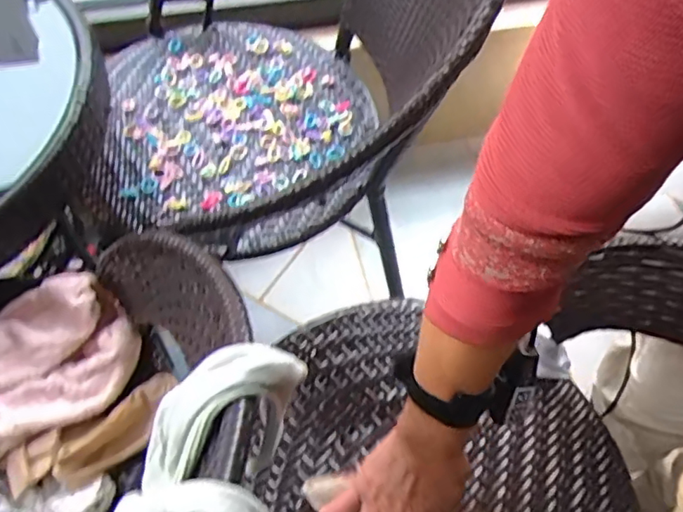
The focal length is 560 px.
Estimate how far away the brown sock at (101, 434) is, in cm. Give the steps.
Edge pixels: (5, 470), (177, 382)
Real size ~ 19.2 cm
Size in the image = sqrt((177 - 5)**2 + (470 - 382)**2) = 193 px
Depth = focal length * real size / size in the image = 560 * 19.2 / 193 = 55.7 cm
